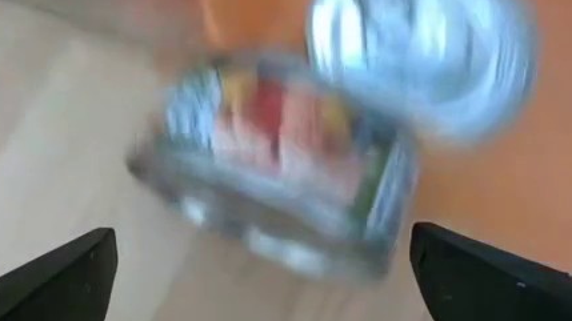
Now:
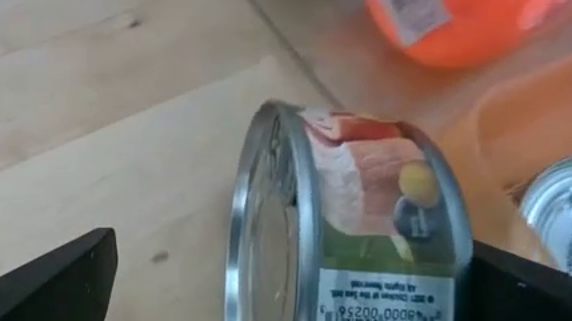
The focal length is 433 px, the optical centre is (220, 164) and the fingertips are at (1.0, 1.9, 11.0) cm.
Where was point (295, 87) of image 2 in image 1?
[111, 52]
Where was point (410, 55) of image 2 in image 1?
out of view
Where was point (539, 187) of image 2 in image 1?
[322, 9]
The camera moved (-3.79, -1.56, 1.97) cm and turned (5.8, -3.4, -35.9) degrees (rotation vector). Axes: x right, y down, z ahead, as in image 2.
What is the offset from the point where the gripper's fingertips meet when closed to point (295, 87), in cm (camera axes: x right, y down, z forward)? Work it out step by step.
Same point in image 1: (111, 52)
Lens distortion: small
Corrected for the turn = (111, 52) rotated by (-5.8, 3.4, 35.9) degrees = (209, 63)
Disparity in x = 209 - 295 = -86 px
Pixels from centre = 209 - 220 = -11 px
Depth = (focal length × move right - pixels from centre × move ahead) / disparity = (433 × (-3.79) - (-11) × 1.97) / (-86) = (-1641.07 - (-21.67)) / (-86) = -1619.4 / (-86) = 18.8 cm
Right of the camera = (x - centre x) × depth / focal length = (295 - 220) × 18.8 / 433 = 3.3 cm
Down from the camera = (y - centre y) × depth / focal length = (87 - 164) × 18.8 / 433 = -3.3 cm
Offset = (right, down, depth) - fingertips = (3.3, -3.3, 18.8) - (1.0, 1.9, 11.0) = (2.3, -5.2, 7.8) cm
Would closing now pinch that exact spot? no
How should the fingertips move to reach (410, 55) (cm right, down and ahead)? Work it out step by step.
Same point in image 1: out of view, so can't triangulate
Estimated depth ≈ 18.3 cm
Right of the camera = (x - centre x) × depth / focal length = (410 - 220) × 18.3 / 433 = 8.0 cm
Down from the camera = (y - centre y) × depth / focal length = (55 - 164) × 18.3 / 433 = -4.6 cm
Offset = (right, down, depth) - fingertips = (8.0, -4.6, 18.3) - (1.0, 1.9, 11.0) = (7.0, -6.5, 7.3) cm
Would closing now pinch that exact spot? no
